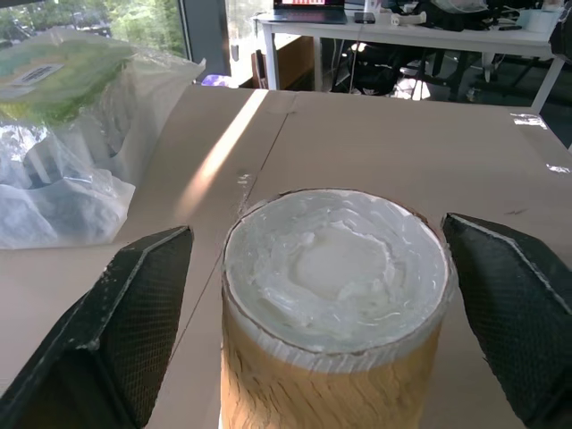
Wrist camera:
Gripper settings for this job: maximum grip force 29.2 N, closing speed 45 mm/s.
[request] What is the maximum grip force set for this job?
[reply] 29.2 N
[request] What distance is point (304, 336) from the camera at, in centimeters?
[reply] 6.7 centimetres
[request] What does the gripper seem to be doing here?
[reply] It seems to be positioned with its open fingers on either side of a wood-patterned cylinder, perhaps to grasp it.
[request] Which is closer to where the photo was taken from, point (19, 163) or the point seen at (335, 305)?
[reply] the point seen at (335, 305)
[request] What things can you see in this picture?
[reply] A wood-patterned cylinder with a whitish top, two dark gripper fingers, a clear plastic bag, a large tabletop, and a white desk with items on it.
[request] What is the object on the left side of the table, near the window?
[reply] A clear plastic bag with something green inside
[request] If I'm looking through this camera, how far away is point (166, 86), in centimeters?
[reply] 43.8 centimetres
